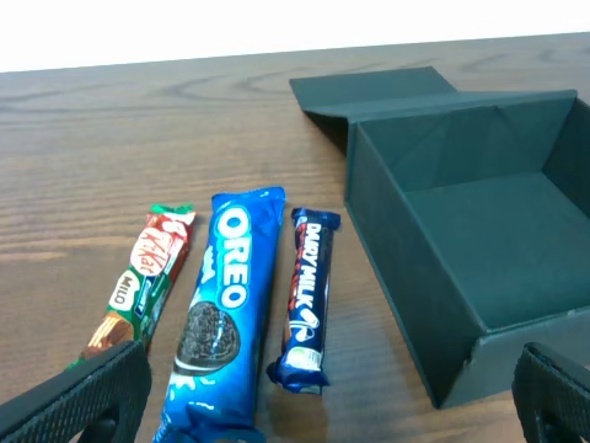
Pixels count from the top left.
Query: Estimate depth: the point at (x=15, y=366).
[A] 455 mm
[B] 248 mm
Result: [B]
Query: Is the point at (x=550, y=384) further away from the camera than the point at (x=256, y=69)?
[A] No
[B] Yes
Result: [A]
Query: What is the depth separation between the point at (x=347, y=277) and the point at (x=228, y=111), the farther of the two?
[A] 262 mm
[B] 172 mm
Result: [B]
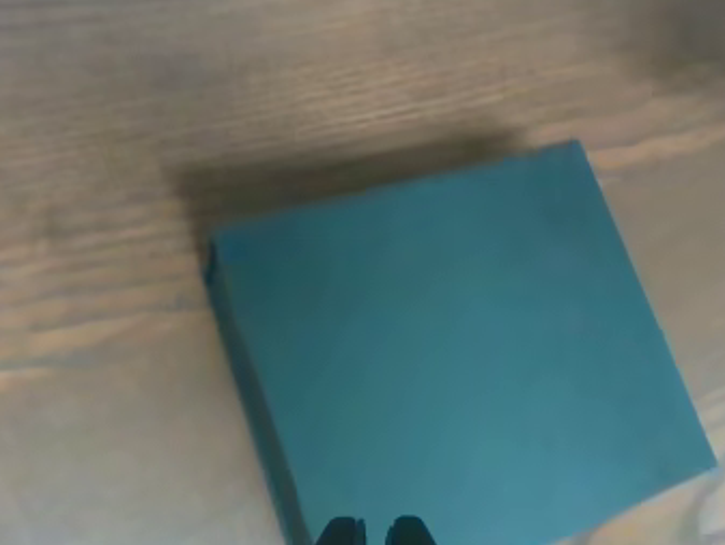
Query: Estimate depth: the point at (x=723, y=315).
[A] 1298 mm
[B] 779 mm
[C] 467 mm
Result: [C]
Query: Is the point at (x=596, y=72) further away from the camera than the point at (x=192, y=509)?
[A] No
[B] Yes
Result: [B]
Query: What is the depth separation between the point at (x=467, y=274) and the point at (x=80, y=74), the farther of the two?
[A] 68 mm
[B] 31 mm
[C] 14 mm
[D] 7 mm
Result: [A]
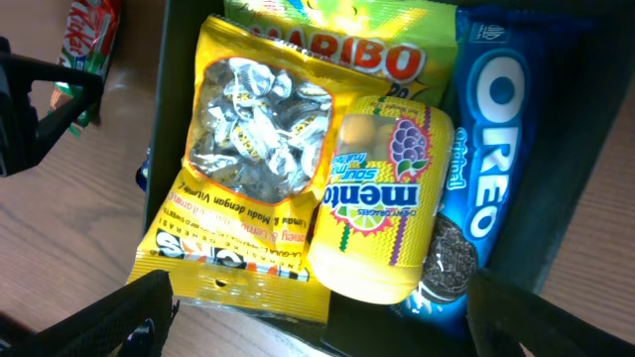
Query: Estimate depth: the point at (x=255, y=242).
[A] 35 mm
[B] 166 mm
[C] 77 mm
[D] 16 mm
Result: [B]
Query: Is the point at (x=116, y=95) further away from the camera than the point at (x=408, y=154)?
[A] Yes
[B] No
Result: [A]
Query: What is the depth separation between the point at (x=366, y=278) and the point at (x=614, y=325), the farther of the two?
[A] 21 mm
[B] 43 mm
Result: [B]
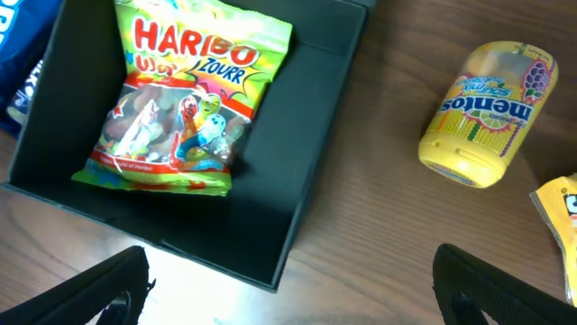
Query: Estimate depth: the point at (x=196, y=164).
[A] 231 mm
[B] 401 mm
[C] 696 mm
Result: [A]
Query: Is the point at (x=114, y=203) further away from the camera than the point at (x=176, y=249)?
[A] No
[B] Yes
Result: [B]
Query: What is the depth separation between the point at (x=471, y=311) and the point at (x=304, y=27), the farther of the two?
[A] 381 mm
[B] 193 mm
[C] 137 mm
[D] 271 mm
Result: [C]
